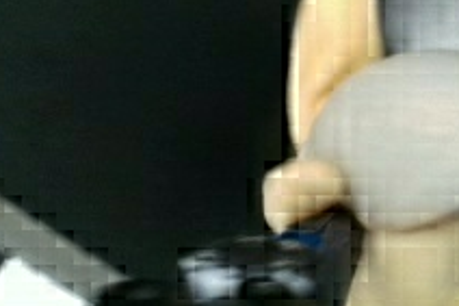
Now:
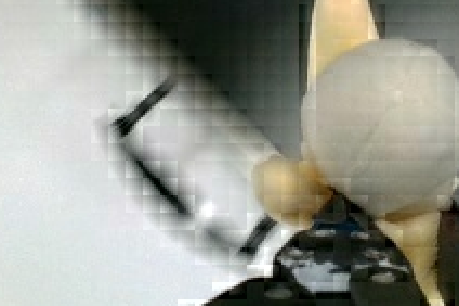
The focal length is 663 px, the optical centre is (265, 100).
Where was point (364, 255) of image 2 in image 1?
on the gripper
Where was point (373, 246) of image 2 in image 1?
on the gripper
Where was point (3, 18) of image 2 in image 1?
out of view
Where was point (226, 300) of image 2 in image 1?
on the gripper
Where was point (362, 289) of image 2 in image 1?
on the gripper
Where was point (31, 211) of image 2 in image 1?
out of view
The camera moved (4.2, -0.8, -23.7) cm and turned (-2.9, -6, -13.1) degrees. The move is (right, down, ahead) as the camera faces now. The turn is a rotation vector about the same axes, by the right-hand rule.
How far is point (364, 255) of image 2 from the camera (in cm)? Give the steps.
In image 1: it moves with the camera, so can't triangulate
Depth ≈ 12.6 cm
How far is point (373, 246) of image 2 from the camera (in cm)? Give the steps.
In image 1: it moves with the camera, so can't triangulate
Depth ≈ 13.0 cm
